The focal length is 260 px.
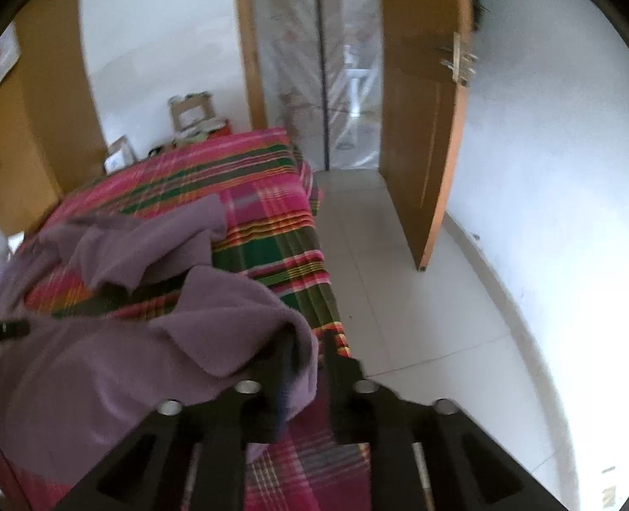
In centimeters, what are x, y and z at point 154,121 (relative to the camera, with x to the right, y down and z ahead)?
(-92.4, -79.6, 115.1)

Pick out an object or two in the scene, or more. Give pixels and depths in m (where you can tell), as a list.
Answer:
- garment [236, 317]: 0.138 m
- wooden cabinet [26, 141]
- wooden door [420, 149]: 1.005 m
- white tiled floor [395, 308]: 1.007 m
- plastic sheet [320, 86]: 1.440 m

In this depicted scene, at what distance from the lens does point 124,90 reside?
3.145 feet

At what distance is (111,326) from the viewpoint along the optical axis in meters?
0.17

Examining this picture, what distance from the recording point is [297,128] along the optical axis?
163.3 cm

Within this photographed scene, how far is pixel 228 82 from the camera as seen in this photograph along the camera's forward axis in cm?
111.1

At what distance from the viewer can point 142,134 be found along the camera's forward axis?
118.0 centimetres

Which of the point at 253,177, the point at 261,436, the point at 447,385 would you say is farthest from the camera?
the point at 447,385

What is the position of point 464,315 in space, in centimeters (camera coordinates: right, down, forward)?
(63.4, 24.6, 94.2)

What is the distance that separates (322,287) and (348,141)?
178.2cm

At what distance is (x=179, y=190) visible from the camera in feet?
1.17

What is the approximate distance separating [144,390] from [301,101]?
1.77 meters

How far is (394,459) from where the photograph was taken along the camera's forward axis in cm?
4.6

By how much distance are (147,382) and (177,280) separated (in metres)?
0.10

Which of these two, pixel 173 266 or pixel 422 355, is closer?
pixel 173 266

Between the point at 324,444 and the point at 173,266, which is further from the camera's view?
the point at 173,266

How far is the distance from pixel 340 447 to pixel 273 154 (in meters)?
0.43

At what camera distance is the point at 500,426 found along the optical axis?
23.16 inches
